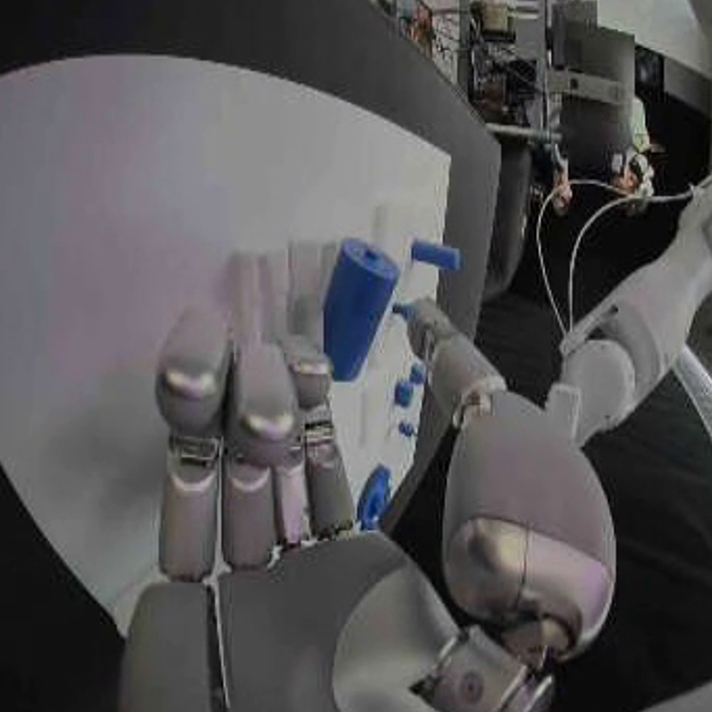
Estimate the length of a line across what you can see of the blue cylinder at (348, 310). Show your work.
True size ≈ 3.1 cm
Edges: (324, 303), (380, 320)
Size in the image = √((380 − 324)² + (320 − 303)²) = 59 px
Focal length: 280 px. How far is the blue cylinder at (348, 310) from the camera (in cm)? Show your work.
Depth = focal length × true size / size in the image = 280 × 3.1 / 59 = 14.7 cm
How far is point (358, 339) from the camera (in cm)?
15.1
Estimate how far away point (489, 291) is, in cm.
130.9
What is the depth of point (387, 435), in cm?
32.7
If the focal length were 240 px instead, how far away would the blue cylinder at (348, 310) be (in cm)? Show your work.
Depth = focal length × true size / size in the image = 240 × 3.1 / 59 = 12.6 cm
